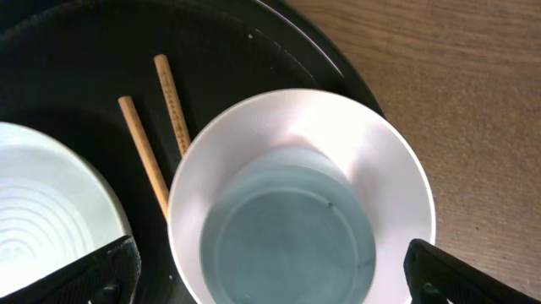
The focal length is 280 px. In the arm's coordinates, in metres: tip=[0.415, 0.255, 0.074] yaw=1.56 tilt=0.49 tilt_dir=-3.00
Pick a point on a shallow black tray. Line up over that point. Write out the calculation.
Shallow black tray: pixel (245, 50)
Spot straight below the gripper: (278, 213)
Error right in the picture: about -0.022 m
Error up in the picture: about 0.104 m
Picture right, in the arm's axes = (cos(yaw), sin(yaw)) = (cos(1.56), sin(1.56)) = (0.011, 1.000)
Picture up, in the arm's axes = (-sin(yaw), cos(yaw)) = (-1.000, 0.011)
Move = error right * picture right + error up * picture up = -0.022 * (0.011, 1.000) + 0.104 * (-1.000, 0.011) = (-0.104, -0.021) m
Target = tip + move = (0.415, 0.255) + (-0.104, -0.021) = (0.311, 0.234) m
Length of the move = sqrt((-0.104)^2 + (-0.021)^2) = 0.106 m
Lined up already (within 0.02 m)? 0.106 >= 0.02, so no
